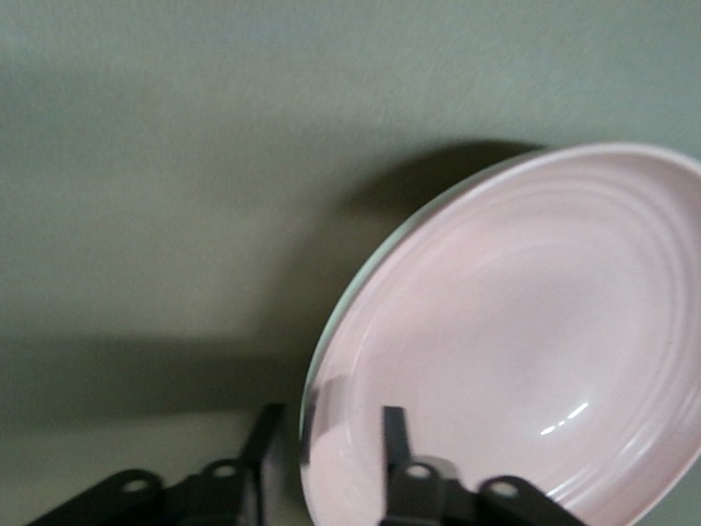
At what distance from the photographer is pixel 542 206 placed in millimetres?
163

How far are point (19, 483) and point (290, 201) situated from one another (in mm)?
138

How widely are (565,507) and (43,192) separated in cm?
23.5

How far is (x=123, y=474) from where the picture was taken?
0.117 metres

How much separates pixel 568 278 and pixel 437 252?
5.7 centimetres

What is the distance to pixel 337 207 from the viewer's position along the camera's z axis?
0.171 meters

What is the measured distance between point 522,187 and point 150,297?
0.127 m

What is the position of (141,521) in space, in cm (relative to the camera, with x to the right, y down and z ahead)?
(-4.5, 5.6, 10.6)

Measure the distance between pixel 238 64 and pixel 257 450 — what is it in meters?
0.112

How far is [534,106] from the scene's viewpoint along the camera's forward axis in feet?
0.576

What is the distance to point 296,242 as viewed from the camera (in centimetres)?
17.1

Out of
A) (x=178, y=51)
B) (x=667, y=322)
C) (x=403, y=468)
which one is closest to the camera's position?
(x=403, y=468)

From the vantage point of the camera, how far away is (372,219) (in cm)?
17.5

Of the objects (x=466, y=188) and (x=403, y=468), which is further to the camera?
(x=466, y=188)

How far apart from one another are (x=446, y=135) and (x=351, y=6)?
0.052m

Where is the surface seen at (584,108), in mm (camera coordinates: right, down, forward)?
(87, -57, 179)

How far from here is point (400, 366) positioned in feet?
0.579

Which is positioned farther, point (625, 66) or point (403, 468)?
point (625, 66)

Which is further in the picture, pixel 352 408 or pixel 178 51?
pixel 352 408

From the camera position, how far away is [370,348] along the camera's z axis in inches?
6.69

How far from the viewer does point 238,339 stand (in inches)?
6.99

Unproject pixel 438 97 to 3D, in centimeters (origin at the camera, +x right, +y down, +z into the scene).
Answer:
(3.0, -5.6, 16.7)

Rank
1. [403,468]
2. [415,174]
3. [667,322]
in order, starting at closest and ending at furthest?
[403,468]
[415,174]
[667,322]
